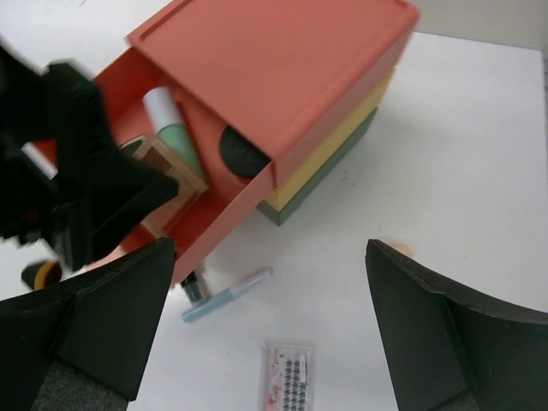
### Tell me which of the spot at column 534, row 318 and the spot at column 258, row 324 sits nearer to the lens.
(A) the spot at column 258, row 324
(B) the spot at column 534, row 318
(B)

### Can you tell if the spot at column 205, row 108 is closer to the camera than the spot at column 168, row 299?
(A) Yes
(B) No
(A)

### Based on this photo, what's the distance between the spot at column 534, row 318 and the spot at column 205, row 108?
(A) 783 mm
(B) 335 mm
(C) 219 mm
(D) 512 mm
(B)

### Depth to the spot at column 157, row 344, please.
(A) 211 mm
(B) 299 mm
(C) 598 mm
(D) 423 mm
(D)

